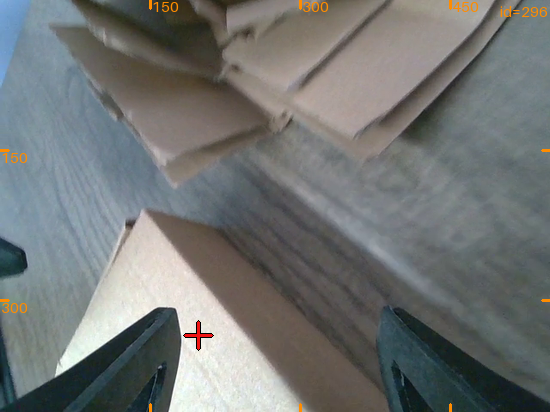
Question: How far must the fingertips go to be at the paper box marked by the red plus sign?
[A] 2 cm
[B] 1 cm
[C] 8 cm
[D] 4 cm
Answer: [D] 4 cm

